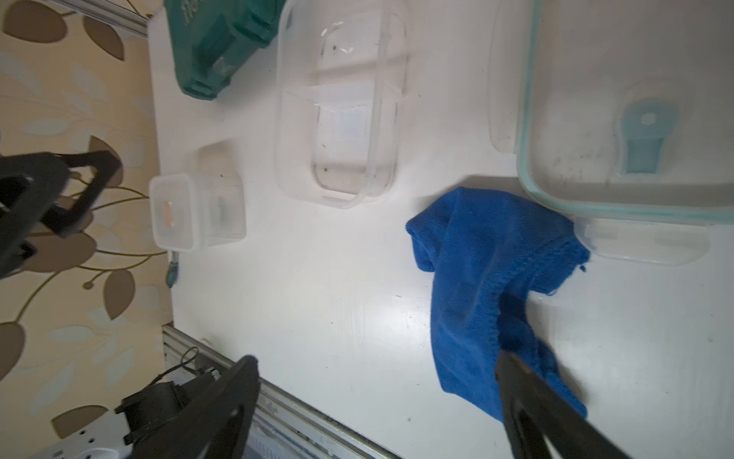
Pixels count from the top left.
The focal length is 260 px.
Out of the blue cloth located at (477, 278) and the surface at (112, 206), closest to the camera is the blue cloth located at (477, 278).
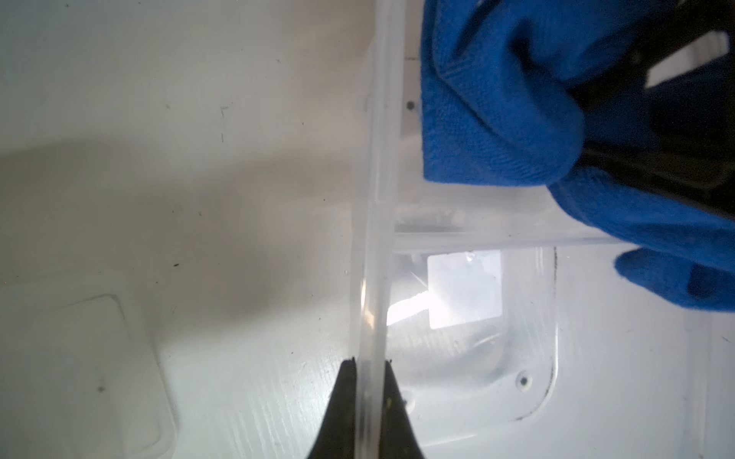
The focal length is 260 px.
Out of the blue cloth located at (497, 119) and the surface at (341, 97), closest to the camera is the blue cloth located at (497, 119).
